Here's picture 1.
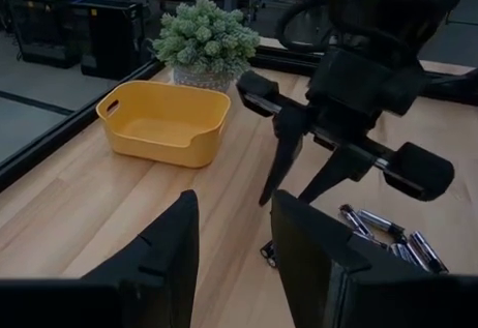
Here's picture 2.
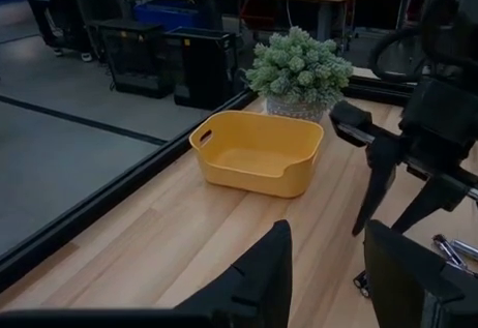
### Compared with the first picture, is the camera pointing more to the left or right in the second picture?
Left

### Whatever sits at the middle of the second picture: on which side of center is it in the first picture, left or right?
Left

